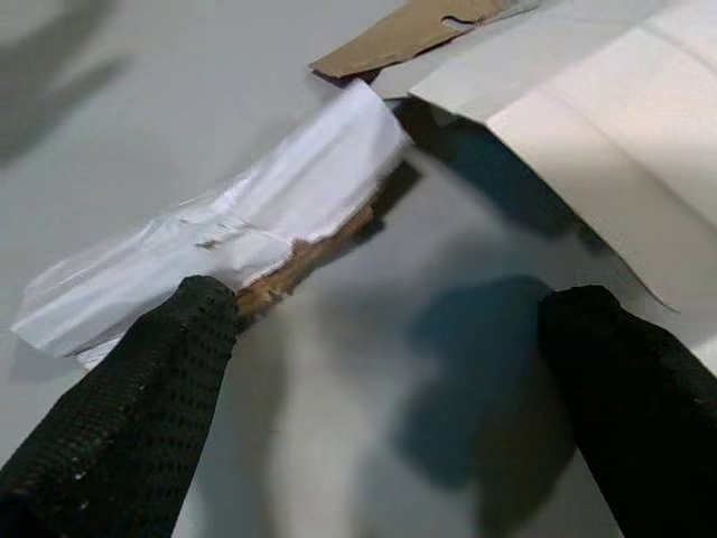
camera to the crumpled white paper strip near x=224, y=247 distance pls
Give it in cm. (Use "none" if it's out of view.)
9.7 cm

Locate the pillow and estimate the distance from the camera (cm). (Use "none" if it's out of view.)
none

